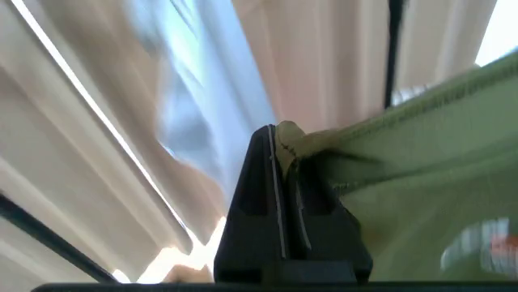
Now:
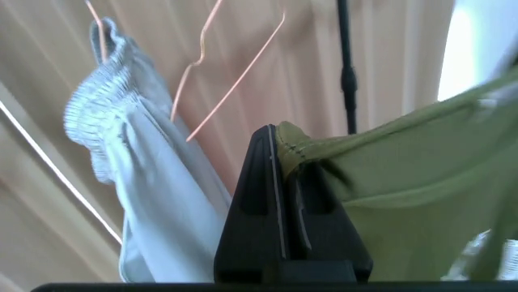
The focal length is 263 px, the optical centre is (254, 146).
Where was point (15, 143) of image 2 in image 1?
[32, 44]
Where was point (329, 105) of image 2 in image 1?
[362, 39]
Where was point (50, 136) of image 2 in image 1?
[67, 40]
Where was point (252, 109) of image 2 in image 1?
[280, 33]
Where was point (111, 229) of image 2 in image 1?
[130, 150]
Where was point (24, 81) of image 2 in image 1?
out of view
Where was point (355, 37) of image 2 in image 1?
out of view
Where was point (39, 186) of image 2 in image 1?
[58, 96]
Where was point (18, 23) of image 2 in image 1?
out of view
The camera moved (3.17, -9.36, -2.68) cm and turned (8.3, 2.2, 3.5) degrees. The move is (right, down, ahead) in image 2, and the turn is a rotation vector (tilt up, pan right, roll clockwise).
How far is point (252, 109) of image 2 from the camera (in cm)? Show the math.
Match in image 1: (280, 33)
Lens distortion: small
Corrected for the turn = (280, 33) rotated by (-8.3, -2.2, -3.5) degrees = (263, 75)
Disparity in y = 75 - 109 = -34 px
Pixels from centre = 75 - 146 = -71 px
Depth = (focal length * move down - pixels from centre * move ahead) / disparity = (263 * (-9.36) - (-71) * (-2.68)) / (-34) = (-2461.68 - 190.28) / (-34) = -2651.96 / (-34) = 78.0 cm
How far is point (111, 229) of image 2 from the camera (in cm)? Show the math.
Match in image 1: (130, 150)
Lens distortion: small
Corrected for the turn = (130, 150) rotated by (-8.3, -2.2, -3.5) degrees = (117, 197)
Disparity in y = 197 - 229 = -32 px
Pixels from centre = 197 - 146 = 51 px
Depth = (focal length * move down - pixels from centre * move ahead) / disparity = (263 * (-9.36) - 51 * (-2.68)) / (-32) = (-2461.68 - (-136.68)) / (-32) = -2325 / (-32) = 72.7 cm
